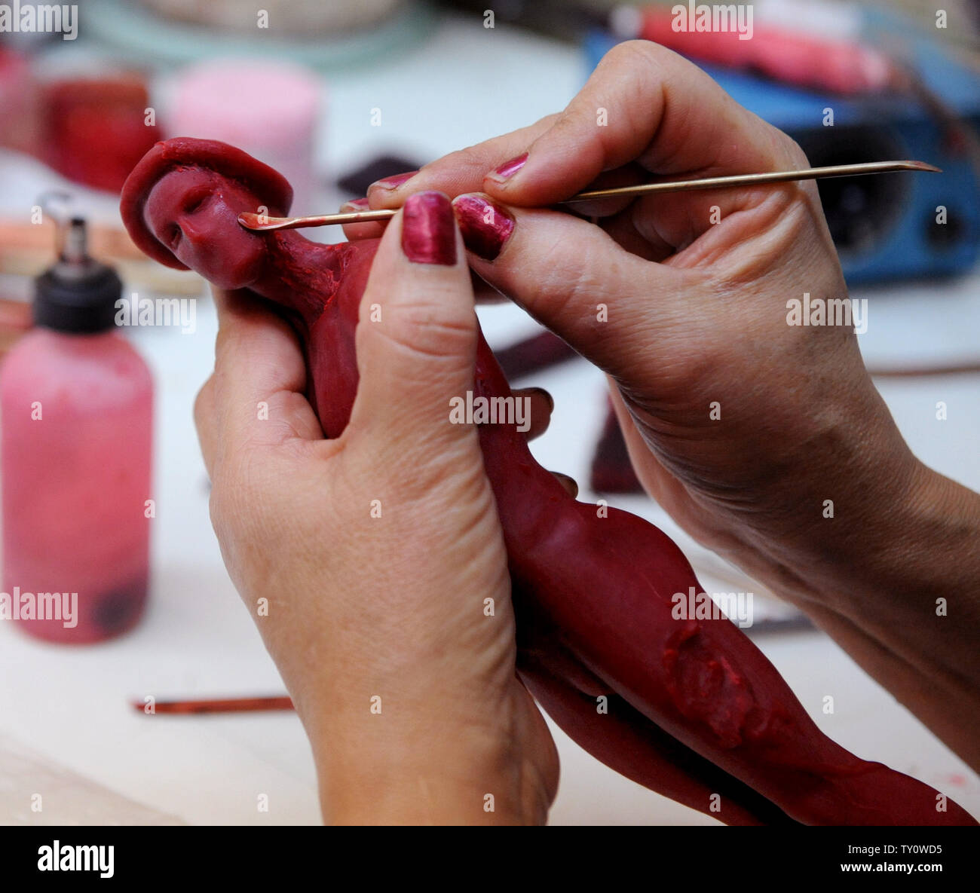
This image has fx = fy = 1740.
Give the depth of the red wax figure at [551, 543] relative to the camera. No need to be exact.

42 centimeters

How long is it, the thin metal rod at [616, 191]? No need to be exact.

17 centimeters

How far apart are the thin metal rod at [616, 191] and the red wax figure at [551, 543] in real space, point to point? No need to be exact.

9 centimeters

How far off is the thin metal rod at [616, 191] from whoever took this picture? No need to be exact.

42 centimeters

